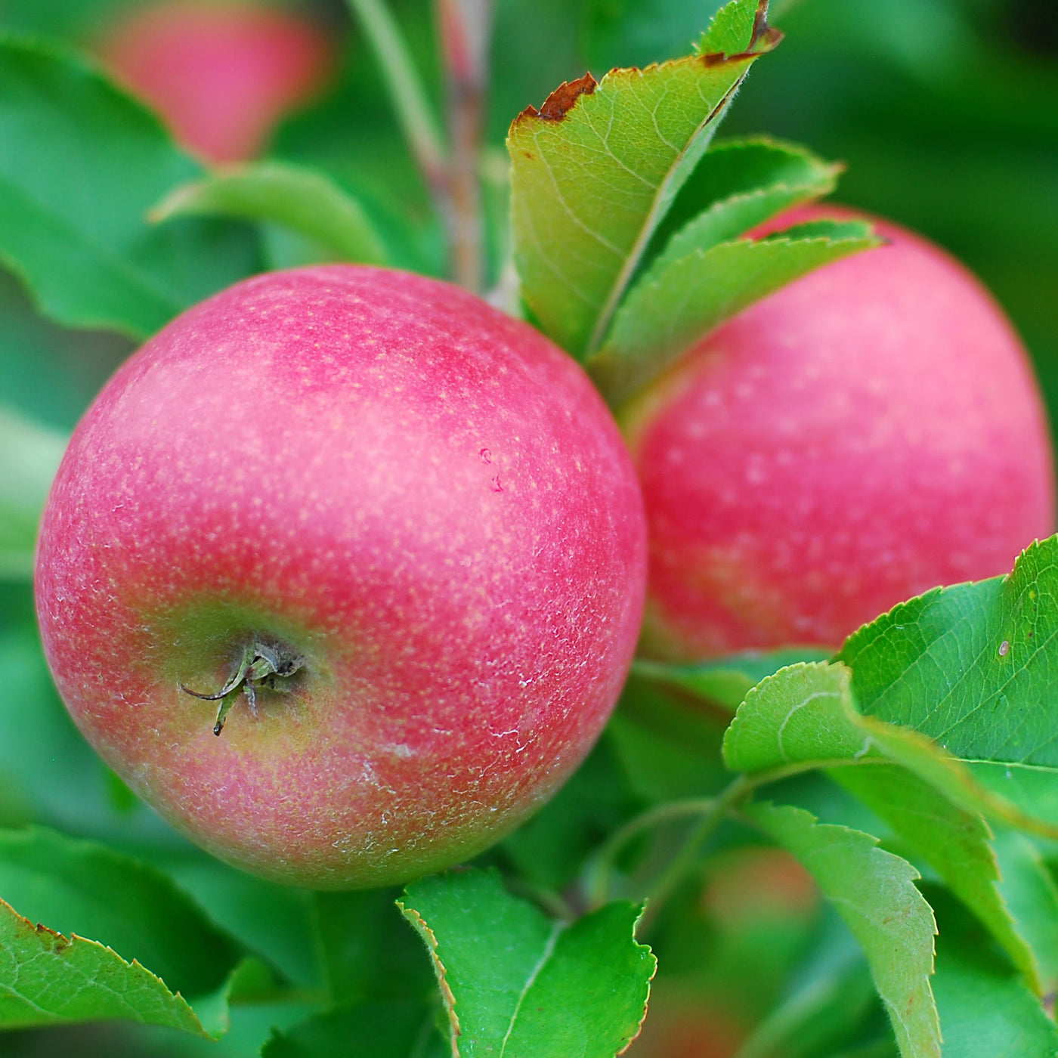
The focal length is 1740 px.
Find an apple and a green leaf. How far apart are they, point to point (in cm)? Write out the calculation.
Apple: at (345, 573), depth ≈ 19.1 cm
Green leaf: at (705, 295), depth ≈ 23.6 cm
Gap in the image plane ≈ 5.7 cm
Depth gap = 23.6 − 19.1 = 4.5 cm
Straight-line distance = √(gap in the image plane² + depth gap²) = √(5.7² + 4.5²) = 7.3 cm
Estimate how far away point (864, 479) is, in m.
0.249
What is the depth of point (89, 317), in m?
0.275
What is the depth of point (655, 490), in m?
0.256
